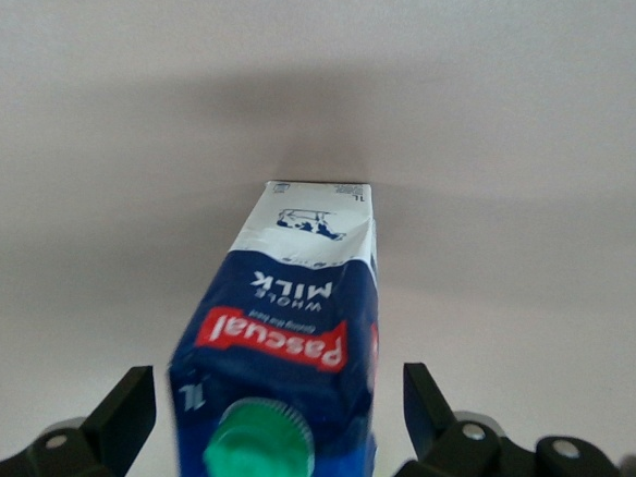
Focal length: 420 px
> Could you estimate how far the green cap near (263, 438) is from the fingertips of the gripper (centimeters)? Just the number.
3.1
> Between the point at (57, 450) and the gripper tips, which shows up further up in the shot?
the gripper tips
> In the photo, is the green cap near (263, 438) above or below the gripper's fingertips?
below
